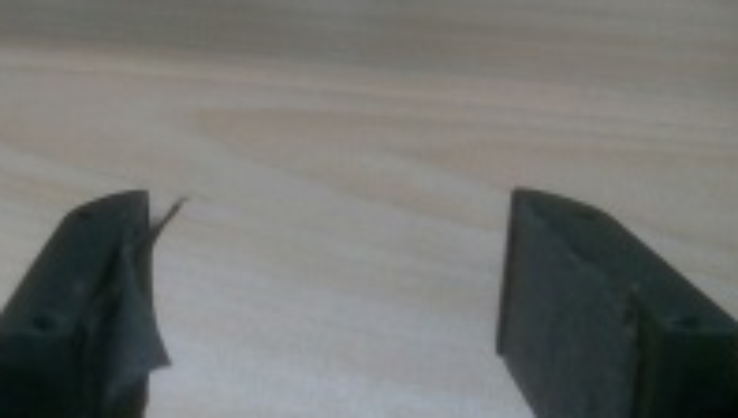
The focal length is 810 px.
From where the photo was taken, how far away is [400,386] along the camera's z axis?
0.491 feet

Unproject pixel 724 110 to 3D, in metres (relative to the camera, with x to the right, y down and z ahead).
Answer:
(0.072, -0.020, 0.178)

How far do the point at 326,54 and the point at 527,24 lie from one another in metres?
0.047

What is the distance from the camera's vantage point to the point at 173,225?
0.170m

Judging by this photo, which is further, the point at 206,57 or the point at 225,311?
the point at 206,57

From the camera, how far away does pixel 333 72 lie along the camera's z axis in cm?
19.0

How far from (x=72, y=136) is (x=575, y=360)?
13.7cm

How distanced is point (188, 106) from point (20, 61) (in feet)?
0.165

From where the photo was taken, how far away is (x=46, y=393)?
2.59 inches

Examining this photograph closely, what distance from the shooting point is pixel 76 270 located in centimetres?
7.8

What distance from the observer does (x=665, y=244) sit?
16.2cm

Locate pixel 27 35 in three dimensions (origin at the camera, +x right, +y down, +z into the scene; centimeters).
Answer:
(-9.0, -4.6, 20.3)

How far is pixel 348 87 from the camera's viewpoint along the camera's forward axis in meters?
0.187

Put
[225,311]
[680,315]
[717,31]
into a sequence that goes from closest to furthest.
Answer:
[680,315] → [225,311] → [717,31]

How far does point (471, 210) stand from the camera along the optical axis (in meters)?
0.168

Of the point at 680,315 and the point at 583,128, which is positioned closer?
the point at 680,315

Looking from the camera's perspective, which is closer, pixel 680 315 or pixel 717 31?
pixel 680 315

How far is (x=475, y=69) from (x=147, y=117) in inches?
3.01

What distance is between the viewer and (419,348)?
15.3cm

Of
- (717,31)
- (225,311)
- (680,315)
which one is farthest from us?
(717,31)

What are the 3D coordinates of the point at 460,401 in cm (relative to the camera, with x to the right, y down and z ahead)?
(1.6, 3.4, 14.8)

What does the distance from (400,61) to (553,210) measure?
0.336ft
